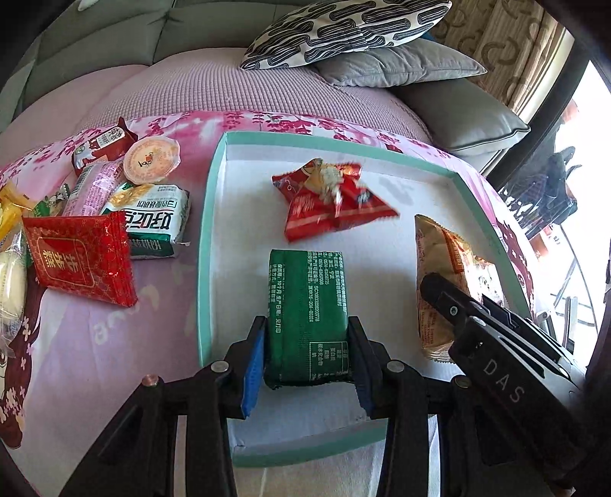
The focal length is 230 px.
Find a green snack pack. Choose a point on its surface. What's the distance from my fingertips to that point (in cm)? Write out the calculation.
Where the fingertips would meet: at (304, 324), depth ≈ 13.1 cm
Green snack pack: at (307, 317), depth ≈ 11.0 cm
Ahead = object depth - fingertip depth = 11.0 - 13.1 = -2.1 cm
Right of the fingertips ≈ 0.2 cm
Down from the fingertips ≈ -0.9 cm
Total distance = √(ahead² + right² + down²) = √((-2.1)² + 0.2² + (-0.9)²) = 2.3 cm
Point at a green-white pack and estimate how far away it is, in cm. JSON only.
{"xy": [152, 221], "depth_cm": 12.1}
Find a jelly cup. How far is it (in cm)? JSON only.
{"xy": [152, 158], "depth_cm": 14.1}
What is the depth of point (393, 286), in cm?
16.8
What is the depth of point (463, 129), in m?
0.35
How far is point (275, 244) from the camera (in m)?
0.16
